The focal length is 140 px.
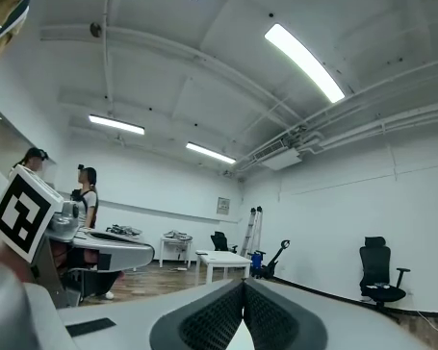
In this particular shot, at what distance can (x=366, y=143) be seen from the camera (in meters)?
1.895

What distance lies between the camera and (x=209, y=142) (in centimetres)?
403.7

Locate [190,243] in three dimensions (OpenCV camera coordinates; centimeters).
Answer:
(-82.8, 181.3, 362.1)

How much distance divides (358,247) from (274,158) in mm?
2485

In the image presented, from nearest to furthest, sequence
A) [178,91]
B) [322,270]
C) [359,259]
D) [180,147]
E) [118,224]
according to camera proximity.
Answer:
[359,259], [322,270], [178,91], [118,224], [180,147]

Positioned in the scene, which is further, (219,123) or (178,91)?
(219,123)

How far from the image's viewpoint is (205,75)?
219.0cm

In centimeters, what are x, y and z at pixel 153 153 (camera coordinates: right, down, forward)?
(-192.2, -67.1, 426.5)

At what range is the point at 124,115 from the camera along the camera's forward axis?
10.782 feet

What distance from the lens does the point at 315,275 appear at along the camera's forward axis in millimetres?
1896

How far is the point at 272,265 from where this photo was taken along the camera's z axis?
219.2 centimetres

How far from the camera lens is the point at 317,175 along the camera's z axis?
2.710 metres

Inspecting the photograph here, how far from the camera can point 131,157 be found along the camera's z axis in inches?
156.21

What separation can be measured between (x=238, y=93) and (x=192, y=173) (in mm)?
2797

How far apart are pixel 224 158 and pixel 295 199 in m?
1.939

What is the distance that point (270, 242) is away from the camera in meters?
3.236

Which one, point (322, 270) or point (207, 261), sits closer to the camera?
point (207, 261)

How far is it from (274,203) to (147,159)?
3754mm

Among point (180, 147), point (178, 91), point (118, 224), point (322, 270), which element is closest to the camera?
point (322, 270)

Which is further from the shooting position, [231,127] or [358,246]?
[231,127]

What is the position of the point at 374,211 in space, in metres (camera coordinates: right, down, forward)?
(2.422, 0.441, 1.436)

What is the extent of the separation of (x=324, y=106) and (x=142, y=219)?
195.07 inches

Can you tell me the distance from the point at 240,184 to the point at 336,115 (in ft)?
12.185
